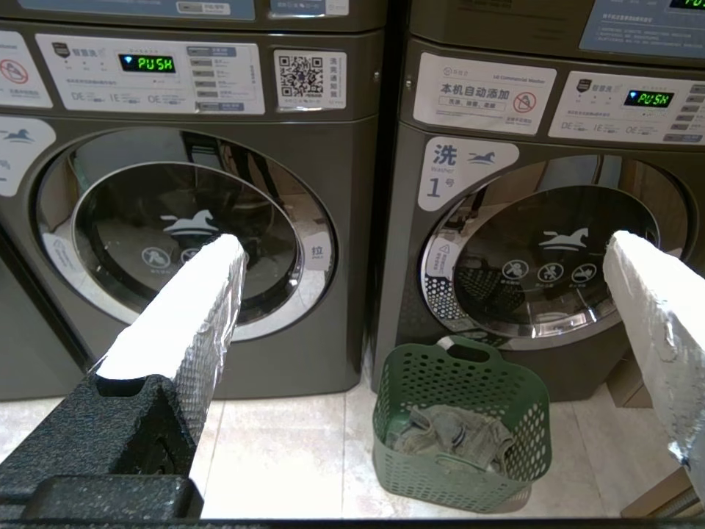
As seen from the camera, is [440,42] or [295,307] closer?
[440,42]

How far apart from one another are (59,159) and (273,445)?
2.763 feet

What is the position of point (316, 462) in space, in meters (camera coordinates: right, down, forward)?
(-0.091, 0.511, 1.246)

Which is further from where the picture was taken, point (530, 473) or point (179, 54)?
point (530, 473)

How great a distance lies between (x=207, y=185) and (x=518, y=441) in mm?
920

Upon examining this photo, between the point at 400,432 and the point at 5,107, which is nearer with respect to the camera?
the point at 5,107

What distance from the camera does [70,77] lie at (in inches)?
27.07

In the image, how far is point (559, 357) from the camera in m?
1.166

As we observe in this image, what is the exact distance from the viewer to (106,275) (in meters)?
0.992

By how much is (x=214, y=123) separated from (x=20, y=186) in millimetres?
359

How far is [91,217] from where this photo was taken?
0.887m

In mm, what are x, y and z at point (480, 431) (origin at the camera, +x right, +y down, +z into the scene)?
(330, 431, 1216)

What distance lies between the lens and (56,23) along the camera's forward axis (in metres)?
0.636

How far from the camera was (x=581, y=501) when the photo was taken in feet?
3.875

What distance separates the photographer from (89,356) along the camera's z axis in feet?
4.036

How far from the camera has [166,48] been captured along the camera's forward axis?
0.658 m

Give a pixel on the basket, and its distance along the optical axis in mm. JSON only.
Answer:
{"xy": [458, 381], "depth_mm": 1181}

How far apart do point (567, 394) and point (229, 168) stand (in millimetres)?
1093
